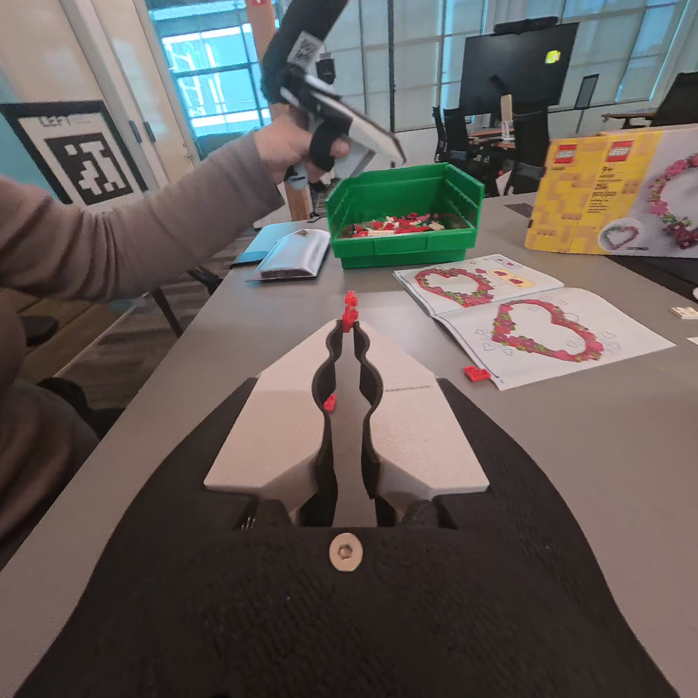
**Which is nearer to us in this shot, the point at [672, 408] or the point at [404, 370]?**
the point at [404, 370]

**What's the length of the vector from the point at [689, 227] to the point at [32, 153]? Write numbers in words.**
one hundred twenty-four centimetres

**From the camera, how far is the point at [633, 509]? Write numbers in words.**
sixteen centimetres

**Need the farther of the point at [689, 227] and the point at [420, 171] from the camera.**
the point at [420, 171]

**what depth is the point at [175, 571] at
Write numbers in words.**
five centimetres

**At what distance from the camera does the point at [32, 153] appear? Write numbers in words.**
sixty-nine centimetres

